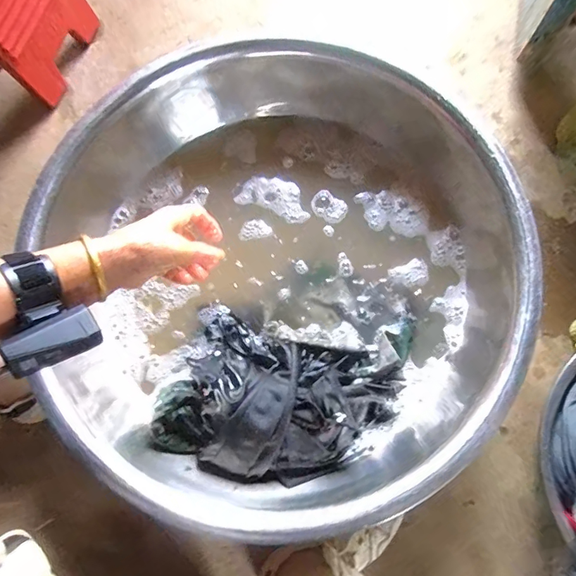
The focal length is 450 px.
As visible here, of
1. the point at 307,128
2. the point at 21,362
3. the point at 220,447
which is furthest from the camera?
the point at 307,128

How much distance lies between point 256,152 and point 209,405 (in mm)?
396

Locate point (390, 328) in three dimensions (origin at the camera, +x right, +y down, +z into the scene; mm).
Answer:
(148, 58, 648)

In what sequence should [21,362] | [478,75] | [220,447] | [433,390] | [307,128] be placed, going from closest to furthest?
1. [21,362]
2. [220,447]
3. [433,390]
4. [307,128]
5. [478,75]

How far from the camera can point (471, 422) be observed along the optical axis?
0.52 m

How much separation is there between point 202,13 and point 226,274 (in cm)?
57.2

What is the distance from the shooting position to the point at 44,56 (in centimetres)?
77.7

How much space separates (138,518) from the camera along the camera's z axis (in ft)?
2.23

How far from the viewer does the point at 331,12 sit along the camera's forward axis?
0.93 metres

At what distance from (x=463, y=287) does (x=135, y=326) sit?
49.1 cm

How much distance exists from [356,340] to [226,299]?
20.0 centimetres

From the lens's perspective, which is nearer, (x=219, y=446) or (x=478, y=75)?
(x=219, y=446)

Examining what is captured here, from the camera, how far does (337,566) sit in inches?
21.88

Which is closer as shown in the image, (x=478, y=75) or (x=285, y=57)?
(x=285, y=57)

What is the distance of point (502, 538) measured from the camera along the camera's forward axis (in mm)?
653

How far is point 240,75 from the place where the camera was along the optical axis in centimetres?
66.8

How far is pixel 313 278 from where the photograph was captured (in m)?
0.68

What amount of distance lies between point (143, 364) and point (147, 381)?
2.4 centimetres

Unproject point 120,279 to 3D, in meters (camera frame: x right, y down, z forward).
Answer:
(-0.154, -0.008, 0.413)

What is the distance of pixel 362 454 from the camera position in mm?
608

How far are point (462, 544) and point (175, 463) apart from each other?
17.13 inches

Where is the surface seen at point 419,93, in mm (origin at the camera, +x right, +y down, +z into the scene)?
(187, -275, 633)
